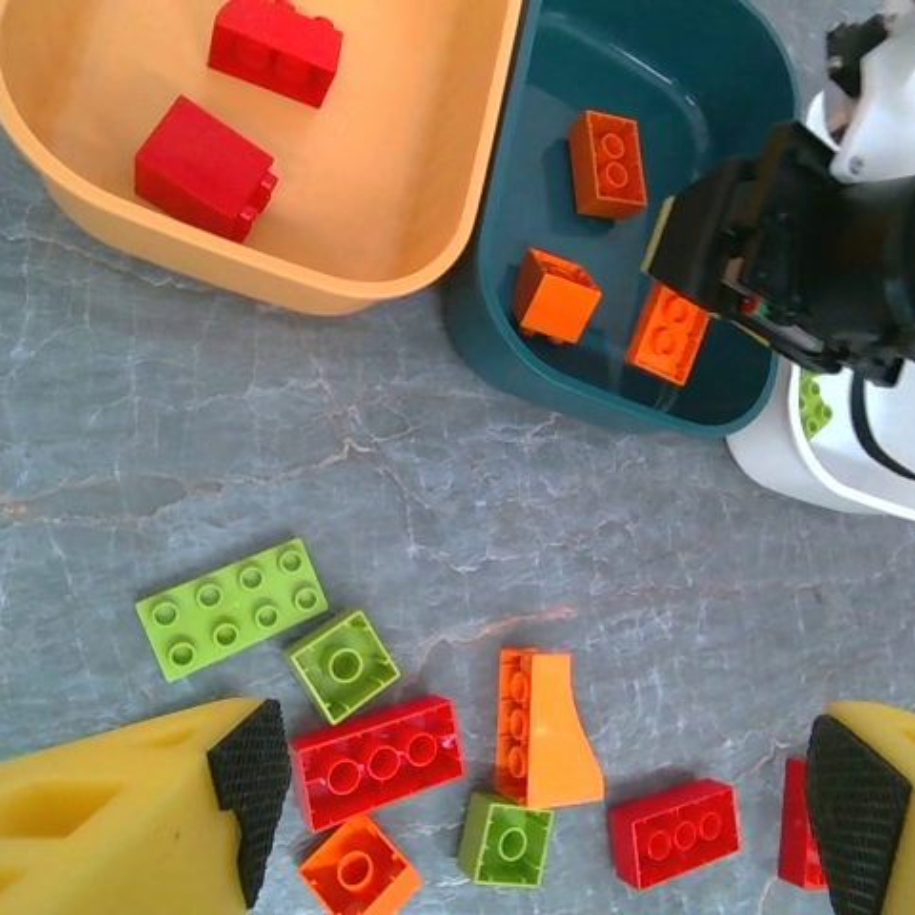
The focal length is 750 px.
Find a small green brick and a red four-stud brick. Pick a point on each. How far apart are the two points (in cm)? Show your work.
Small green brick: at (508, 837), depth ~ 32.1 cm
Red four-stud brick: at (378, 759), depth ~ 29.7 cm
Gap across the image ~ 6.7 cm
Depth gap = 32.1 - 29.7 = 2.4 cm
Total distance = sqrt(gap across the image**2 + depth gap**2) = sqrt(6.7**2 + 2.4**2) = 7.1 cm
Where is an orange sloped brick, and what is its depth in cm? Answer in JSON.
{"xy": [544, 731], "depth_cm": 31.7}
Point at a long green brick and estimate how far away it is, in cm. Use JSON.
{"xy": [231, 605], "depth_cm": 28.4}
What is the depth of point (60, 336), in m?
0.276
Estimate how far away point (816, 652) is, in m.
0.447
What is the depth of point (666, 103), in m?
0.441
